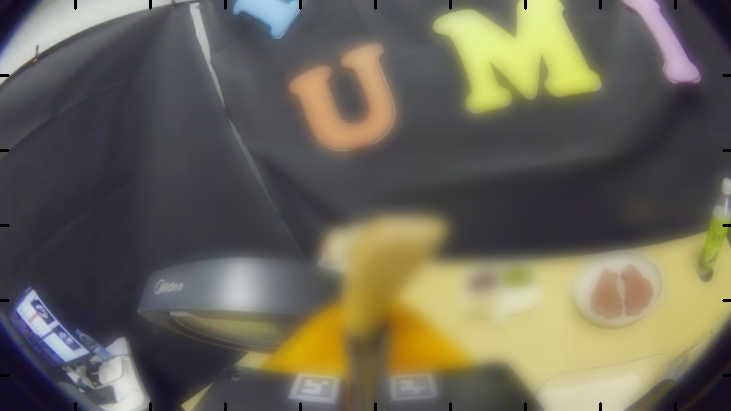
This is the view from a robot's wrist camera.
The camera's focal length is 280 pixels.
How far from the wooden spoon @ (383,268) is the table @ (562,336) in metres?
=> Best guess: 0.471 m.
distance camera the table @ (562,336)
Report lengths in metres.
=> Roughly 0.317 m.
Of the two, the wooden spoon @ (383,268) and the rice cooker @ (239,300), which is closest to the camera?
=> Closer: the wooden spoon
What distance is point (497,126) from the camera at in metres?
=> Close to 0.554 m.
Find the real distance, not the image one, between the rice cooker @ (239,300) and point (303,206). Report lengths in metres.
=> My estimate is 0.816 m.
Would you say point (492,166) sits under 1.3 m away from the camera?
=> yes
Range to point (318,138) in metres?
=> That's 0.770 m.
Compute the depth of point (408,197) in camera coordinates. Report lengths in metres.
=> 0.735 m or so.
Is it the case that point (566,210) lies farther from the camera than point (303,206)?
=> no
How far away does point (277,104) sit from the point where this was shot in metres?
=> Roughly 0.770 m.
